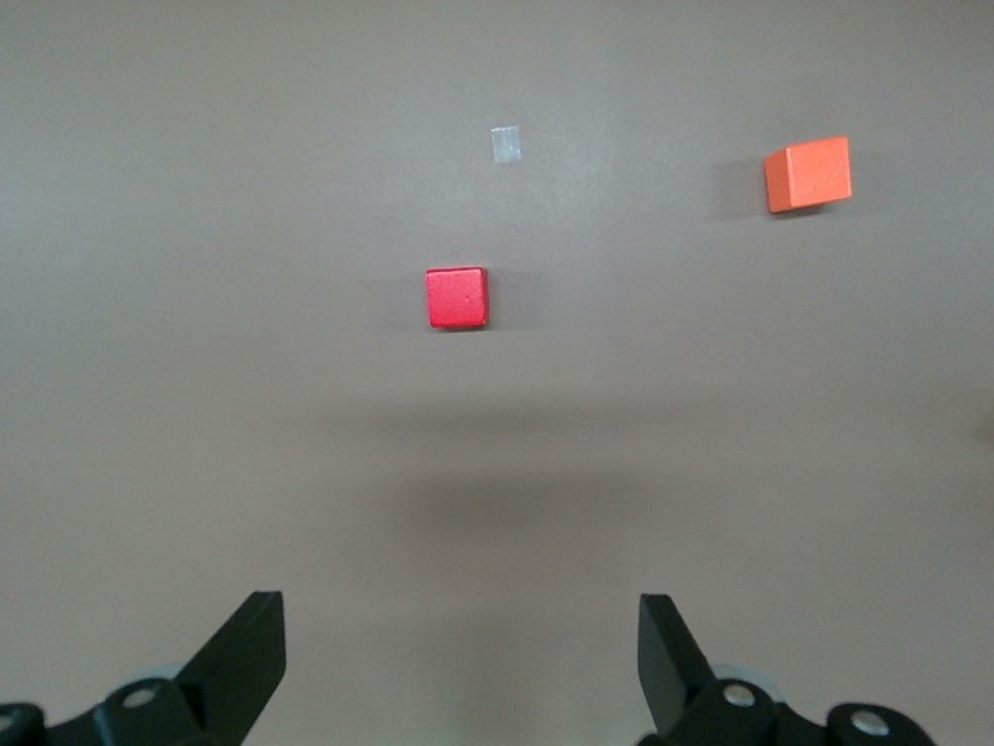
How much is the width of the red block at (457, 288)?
5.3 centimetres
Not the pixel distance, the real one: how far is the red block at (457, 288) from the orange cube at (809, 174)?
30.7 centimetres
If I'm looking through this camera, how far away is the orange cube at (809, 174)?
49.2 centimetres
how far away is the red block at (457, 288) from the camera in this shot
52.0 centimetres
